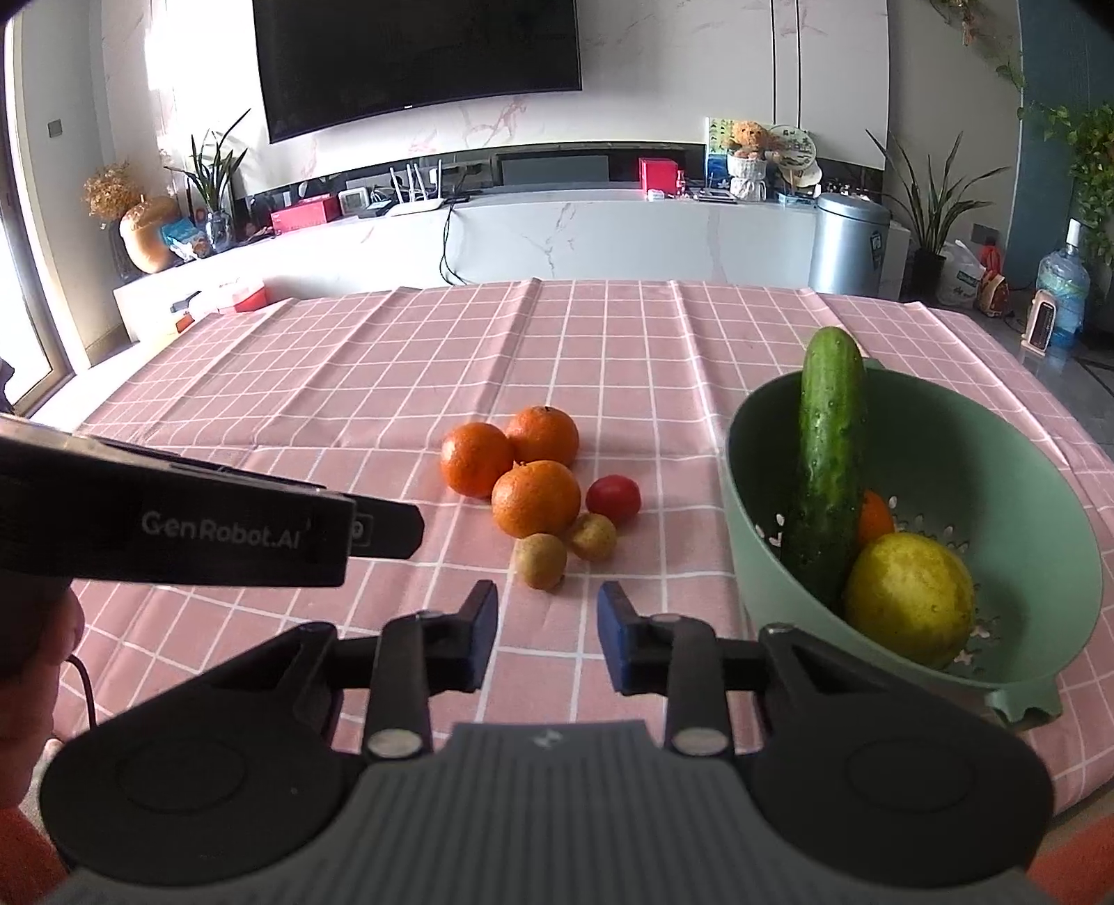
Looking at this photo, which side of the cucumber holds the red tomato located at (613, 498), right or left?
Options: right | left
left
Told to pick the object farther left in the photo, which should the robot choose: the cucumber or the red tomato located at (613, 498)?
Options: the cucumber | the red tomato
the red tomato
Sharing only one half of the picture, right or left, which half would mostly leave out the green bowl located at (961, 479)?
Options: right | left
left
